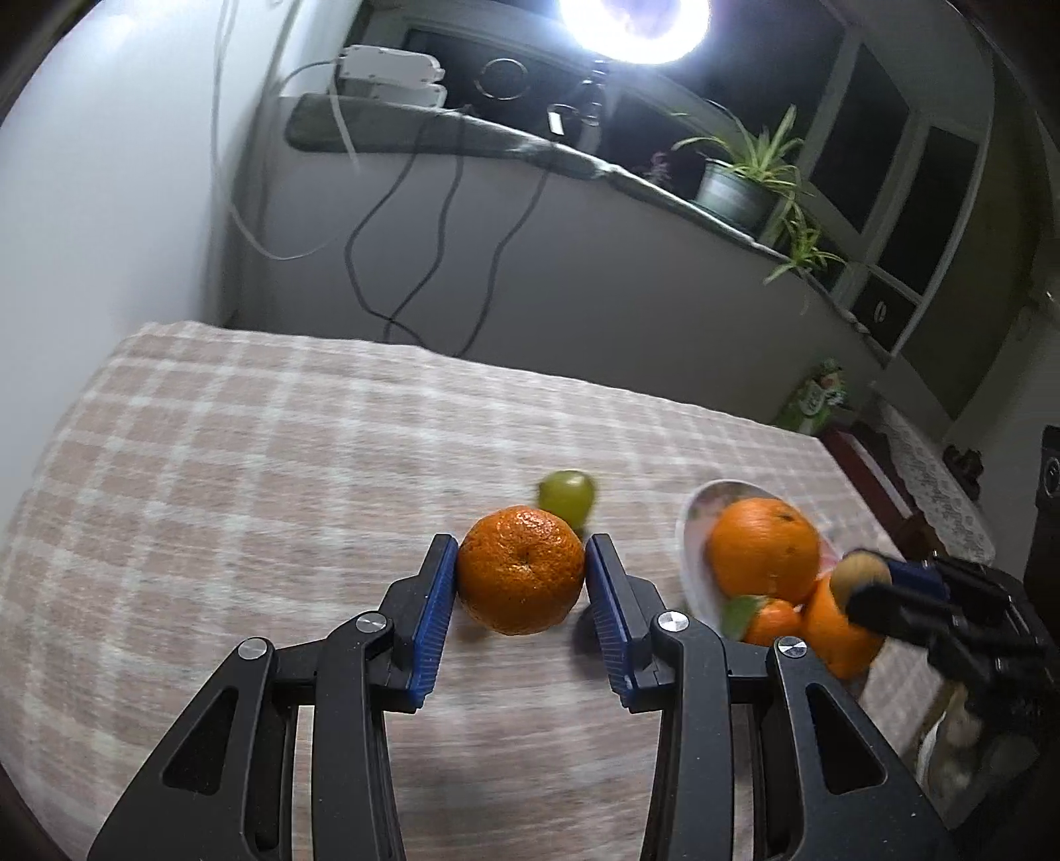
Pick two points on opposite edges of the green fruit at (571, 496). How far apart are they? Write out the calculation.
Real size: about 2.9 cm
Edge pixels: (544, 479), (590, 508)
Size in pixels = sqrt((590 - 544)^2 + (508 - 479)^2) = 54 px
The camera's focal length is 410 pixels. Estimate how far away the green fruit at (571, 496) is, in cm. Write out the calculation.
Distance = focal length * real size / size in pixels = 410 * 2.9 / 54 = 22.0 cm
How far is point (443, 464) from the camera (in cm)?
22.9
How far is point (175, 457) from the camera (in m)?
0.16
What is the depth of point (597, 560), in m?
0.11
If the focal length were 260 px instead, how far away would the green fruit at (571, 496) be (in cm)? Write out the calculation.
Distance = focal length * real size / size in pixels = 260 * 2.9 / 54 = 14.0 cm
